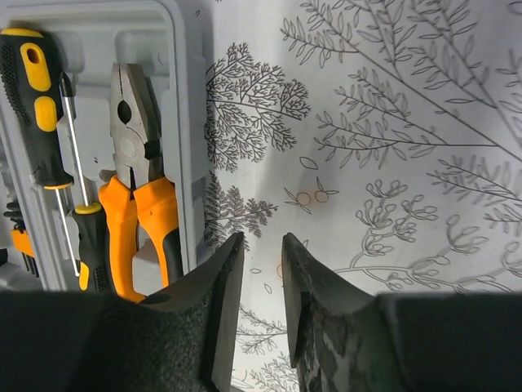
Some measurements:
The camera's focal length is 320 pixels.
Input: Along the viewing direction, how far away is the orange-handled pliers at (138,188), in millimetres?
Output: 163 mm
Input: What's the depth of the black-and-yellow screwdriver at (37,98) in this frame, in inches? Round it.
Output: 7 in
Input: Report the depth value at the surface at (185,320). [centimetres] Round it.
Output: 5 cm
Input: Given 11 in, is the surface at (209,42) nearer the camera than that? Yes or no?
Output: yes
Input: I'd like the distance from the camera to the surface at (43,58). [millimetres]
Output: 165 mm
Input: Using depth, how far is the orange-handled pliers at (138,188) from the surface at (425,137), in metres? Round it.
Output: 0.13 m
